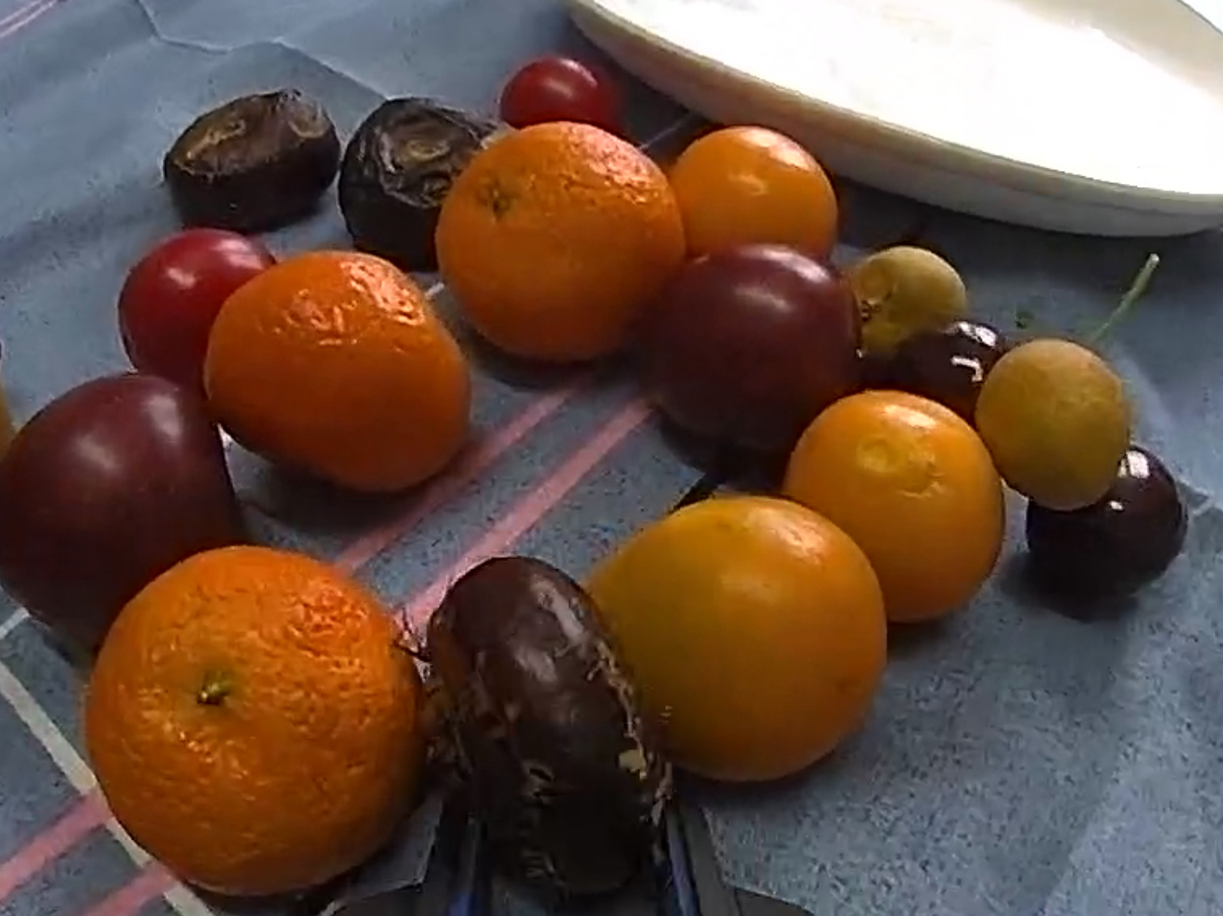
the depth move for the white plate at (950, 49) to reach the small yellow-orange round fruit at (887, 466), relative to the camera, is closer
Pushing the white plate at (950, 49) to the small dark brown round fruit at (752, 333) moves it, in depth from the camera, closer
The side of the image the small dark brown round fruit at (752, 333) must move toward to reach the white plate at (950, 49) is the right.
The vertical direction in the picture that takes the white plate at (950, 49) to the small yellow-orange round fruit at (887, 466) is down.
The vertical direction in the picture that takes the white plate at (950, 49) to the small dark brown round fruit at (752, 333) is down.
